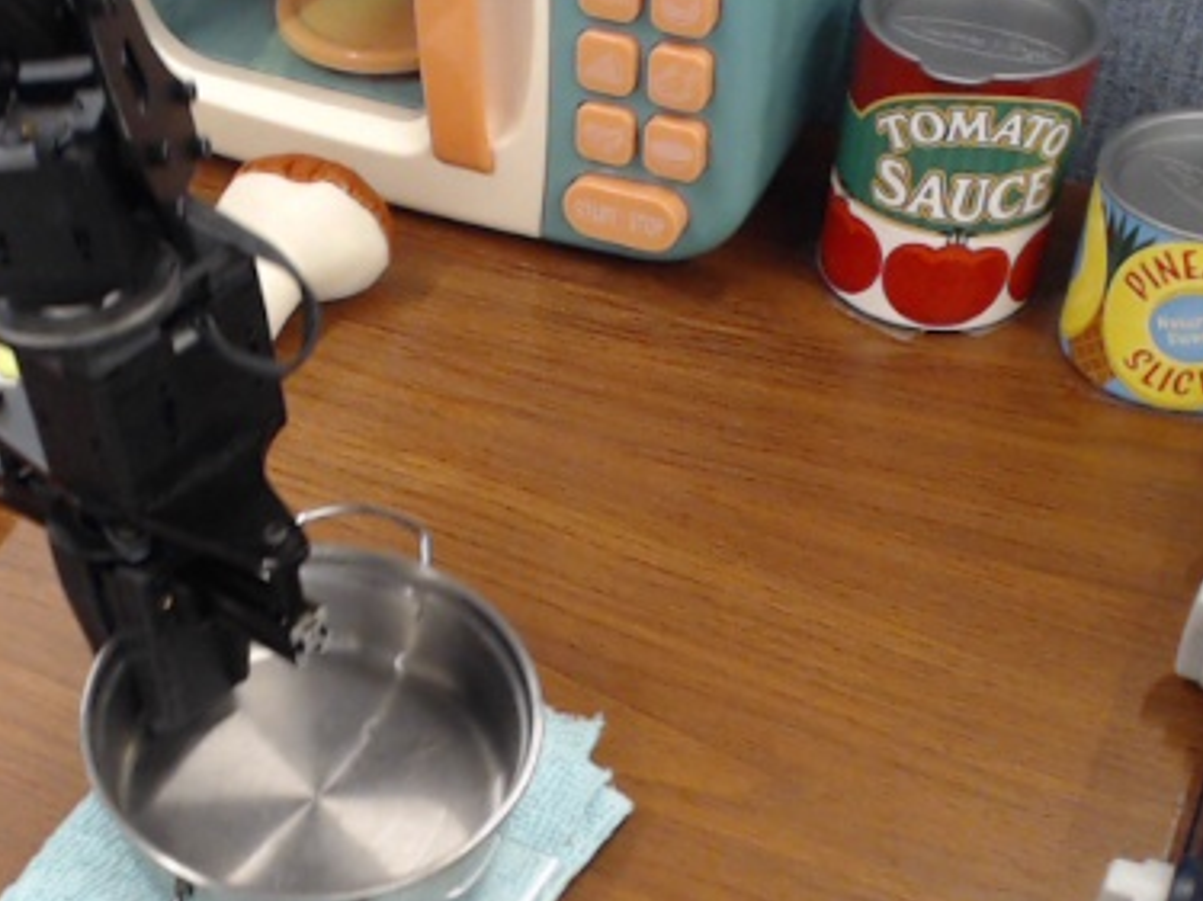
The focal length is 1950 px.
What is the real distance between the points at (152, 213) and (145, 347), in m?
0.027
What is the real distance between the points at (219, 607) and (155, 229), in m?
0.078
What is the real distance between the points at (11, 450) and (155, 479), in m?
0.059
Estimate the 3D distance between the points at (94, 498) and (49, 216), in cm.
6.4
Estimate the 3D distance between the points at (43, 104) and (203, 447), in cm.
7.7
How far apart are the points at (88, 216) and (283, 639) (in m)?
0.092
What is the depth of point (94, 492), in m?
0.405
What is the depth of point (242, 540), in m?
0.386
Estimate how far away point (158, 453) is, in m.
0.398
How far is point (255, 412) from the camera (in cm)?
41.5
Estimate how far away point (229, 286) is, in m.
0.396
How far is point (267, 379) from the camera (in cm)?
41.4
